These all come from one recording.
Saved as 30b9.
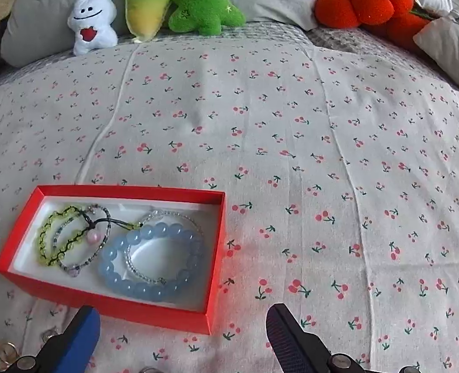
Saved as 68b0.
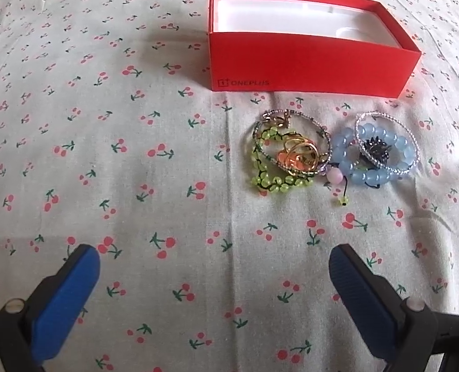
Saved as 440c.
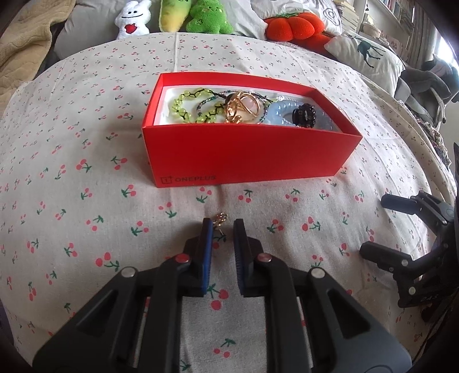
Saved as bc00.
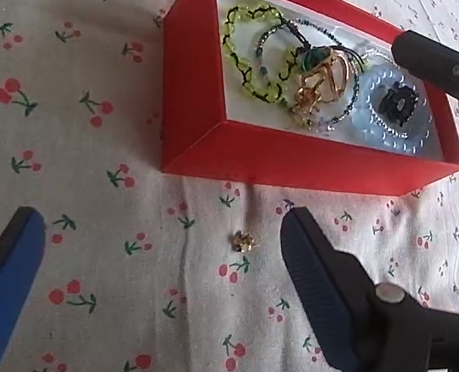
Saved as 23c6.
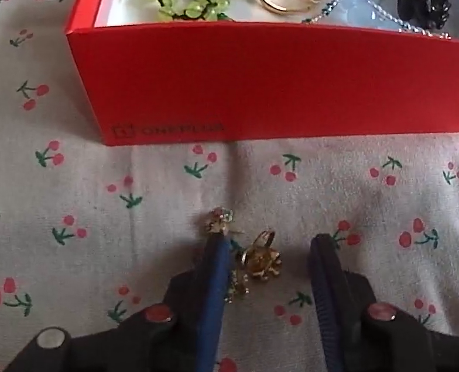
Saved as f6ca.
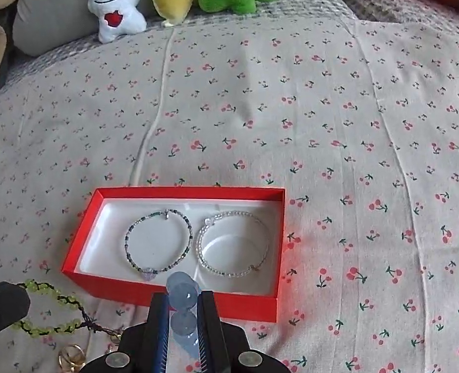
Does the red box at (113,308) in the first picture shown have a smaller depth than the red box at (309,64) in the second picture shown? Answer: Yes
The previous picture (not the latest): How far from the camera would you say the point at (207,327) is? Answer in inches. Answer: 3.2
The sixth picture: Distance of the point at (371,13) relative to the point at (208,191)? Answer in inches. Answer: 23.3
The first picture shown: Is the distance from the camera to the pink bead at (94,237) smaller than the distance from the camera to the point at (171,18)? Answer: Yes
